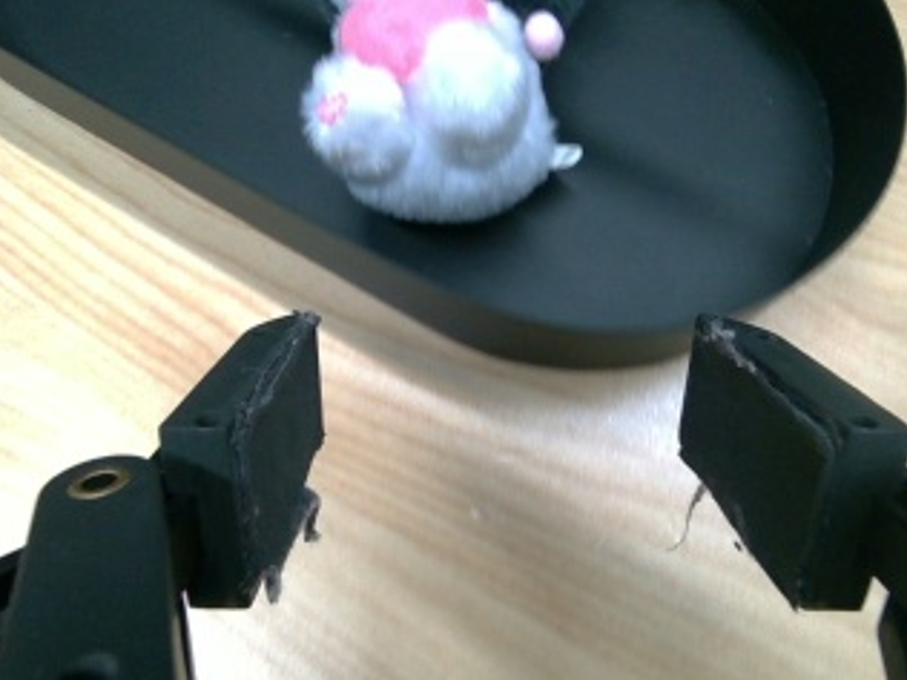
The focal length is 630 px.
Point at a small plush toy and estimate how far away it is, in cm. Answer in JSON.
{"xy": [429, 124], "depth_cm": 12.9}
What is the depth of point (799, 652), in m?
0.135
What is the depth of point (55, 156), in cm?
17.9
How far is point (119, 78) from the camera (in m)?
0.187
